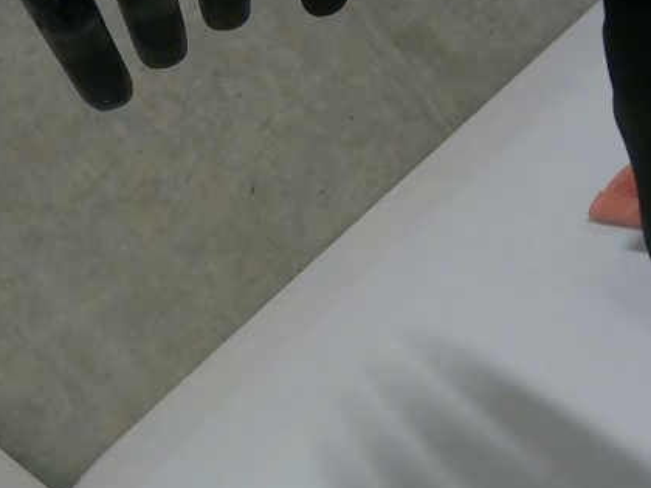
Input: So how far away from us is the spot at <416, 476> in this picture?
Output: roughly 25.4 cm
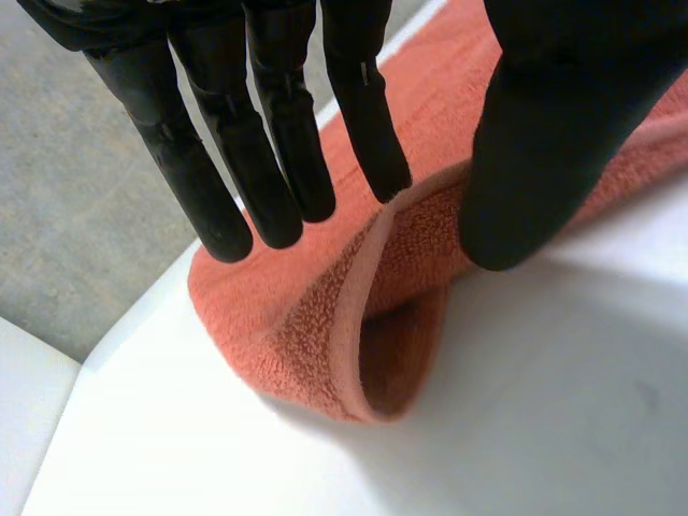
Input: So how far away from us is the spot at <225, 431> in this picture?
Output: roughly 18.1 cm
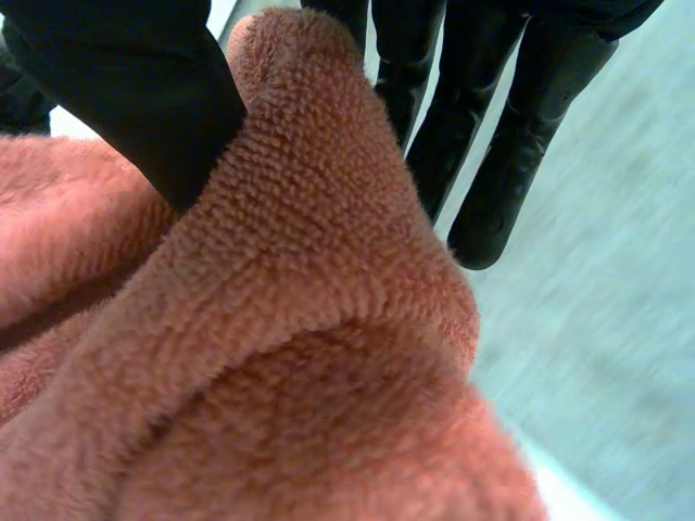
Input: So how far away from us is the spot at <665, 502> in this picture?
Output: roughly 54.2 cm
